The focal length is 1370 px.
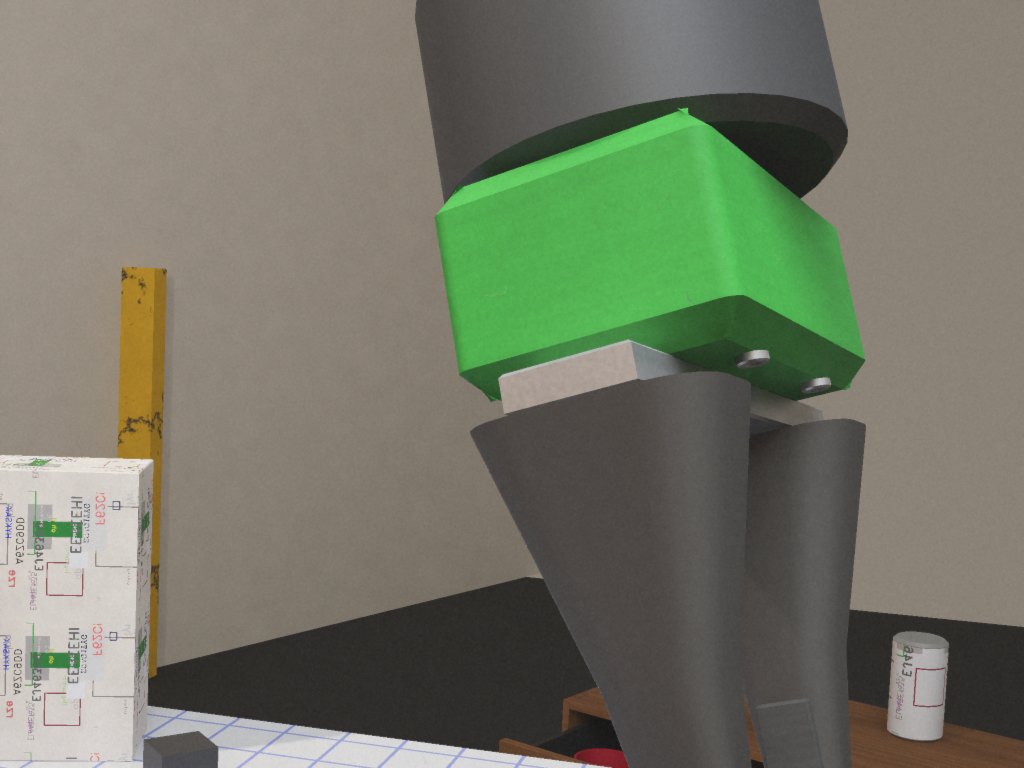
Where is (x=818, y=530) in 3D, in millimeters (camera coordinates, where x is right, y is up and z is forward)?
(52, -25, 233)

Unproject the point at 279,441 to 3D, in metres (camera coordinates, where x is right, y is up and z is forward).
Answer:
(-0.723, -0.179, 4.259)

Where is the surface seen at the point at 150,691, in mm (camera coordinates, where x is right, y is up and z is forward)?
(-984, -837, 3728)

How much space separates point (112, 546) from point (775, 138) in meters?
0.698

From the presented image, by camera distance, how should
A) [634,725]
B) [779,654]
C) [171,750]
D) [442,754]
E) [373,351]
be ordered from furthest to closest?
[373,351] > [442,754] > [171,750] > [779,654] > [634,725]

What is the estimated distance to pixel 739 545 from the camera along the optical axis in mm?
187

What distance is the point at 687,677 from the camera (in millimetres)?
180

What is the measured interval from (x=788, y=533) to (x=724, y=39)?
0.084 meters

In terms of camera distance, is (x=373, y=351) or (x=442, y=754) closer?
(x=442, y=754)

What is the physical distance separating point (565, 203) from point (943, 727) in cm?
167.8

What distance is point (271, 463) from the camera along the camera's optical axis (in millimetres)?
4240

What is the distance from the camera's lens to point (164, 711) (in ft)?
3.103

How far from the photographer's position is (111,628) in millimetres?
839

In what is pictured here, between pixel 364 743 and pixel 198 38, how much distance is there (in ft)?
10.873

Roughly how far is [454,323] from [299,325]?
4.137 meters

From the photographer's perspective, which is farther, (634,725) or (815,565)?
(815,565)

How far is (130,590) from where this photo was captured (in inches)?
33.02

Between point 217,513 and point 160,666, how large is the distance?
1.538 ft

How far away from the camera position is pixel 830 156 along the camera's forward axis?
225mm

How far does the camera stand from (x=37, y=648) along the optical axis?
0.835 metres

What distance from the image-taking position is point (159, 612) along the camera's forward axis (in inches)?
155.16

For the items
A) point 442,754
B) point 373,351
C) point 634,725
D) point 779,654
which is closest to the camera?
point 634,725

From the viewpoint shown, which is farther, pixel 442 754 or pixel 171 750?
pixel 442 754
